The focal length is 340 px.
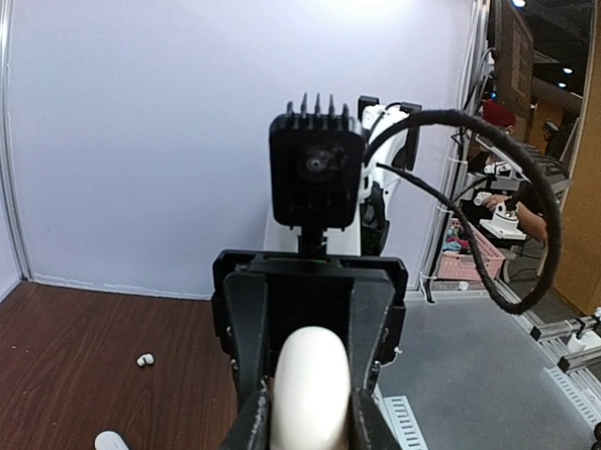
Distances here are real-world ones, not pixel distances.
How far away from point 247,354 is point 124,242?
67.8 centimetres

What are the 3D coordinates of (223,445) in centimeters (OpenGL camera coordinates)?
(-1.7, -4.8, -6.3)

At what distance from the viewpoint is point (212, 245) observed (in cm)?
70.7

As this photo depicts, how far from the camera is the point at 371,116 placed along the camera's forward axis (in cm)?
41.7

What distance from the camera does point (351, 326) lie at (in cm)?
13.1

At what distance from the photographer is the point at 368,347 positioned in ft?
0.40

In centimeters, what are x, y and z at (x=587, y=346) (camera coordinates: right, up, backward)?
(66.9, -28.2, -56.2)

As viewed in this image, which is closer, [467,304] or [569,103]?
[467,304]

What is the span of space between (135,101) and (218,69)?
0.577ft

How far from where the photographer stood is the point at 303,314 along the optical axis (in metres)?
0.16

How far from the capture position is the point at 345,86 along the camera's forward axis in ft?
2.01

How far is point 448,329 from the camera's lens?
2.151 ft

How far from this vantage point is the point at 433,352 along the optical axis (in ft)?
1.92

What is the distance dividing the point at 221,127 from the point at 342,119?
1.808ft

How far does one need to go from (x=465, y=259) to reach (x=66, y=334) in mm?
945

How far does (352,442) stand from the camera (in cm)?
7.5

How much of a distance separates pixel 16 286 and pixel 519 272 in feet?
11.04

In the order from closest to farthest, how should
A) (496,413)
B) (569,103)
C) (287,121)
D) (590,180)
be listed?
(287,121)
(496,413)
(590,180)
(569,103)

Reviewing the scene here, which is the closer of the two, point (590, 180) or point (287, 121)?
point (287, 121)

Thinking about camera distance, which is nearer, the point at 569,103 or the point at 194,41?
the point at 194,41

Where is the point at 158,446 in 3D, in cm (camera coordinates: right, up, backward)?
(-19.1, -29.3, -35.9)

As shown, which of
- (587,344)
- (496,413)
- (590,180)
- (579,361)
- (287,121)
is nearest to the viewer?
(287,121)

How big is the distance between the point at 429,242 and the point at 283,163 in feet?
2.30
